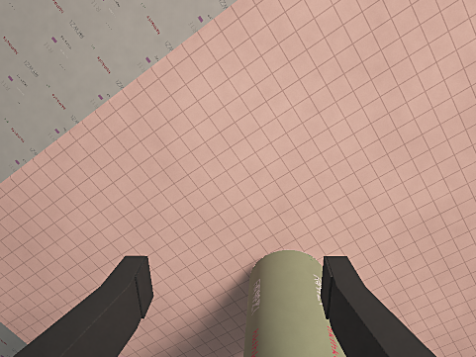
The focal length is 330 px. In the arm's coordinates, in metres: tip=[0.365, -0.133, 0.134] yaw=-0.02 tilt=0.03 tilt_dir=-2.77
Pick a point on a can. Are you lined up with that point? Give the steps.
Can: at (292, 348)
Spot straight below the gripper: (249, 182)
Offset right in the picture ≈ 0.028 m
Offset up in the picture ≈ -0.058 m
Picture right, in the arm's axes = (cos(yaw), sin(yaw)) = (cos(-0.02), sin(-0.02)) = (1.000, -0.020)
Picture up, in the arm's axes = (-sin(yaw), cos(yaw)) = (0.020, 1.000)
Move = offset right × picture right + offset up × picture up = 0.028 × (1.000, -0.020) + (-0.058) × (0.020, 1.000) = (0.027, -0.059) m
New position = tip + move = (0.365, -0.133) + (0.027, -0.059) = (0.392, -0.192) m
Length of the move = √(0.027² + (-0.059)²) = 0.065 m
Lined up (within 0.02 m)? 0.065 ≥ 0.02, so no
